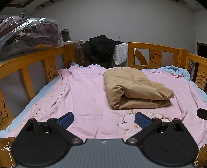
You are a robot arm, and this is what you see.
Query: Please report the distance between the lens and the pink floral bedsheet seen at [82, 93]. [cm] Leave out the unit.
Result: 42.8
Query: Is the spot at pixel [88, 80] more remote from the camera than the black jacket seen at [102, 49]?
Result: nope
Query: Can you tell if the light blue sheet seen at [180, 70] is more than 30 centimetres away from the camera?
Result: yep
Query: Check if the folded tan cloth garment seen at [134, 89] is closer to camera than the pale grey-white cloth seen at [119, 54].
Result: yep
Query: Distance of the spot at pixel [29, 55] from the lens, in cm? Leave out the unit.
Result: 35.8
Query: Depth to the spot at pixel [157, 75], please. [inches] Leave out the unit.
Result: 26.0
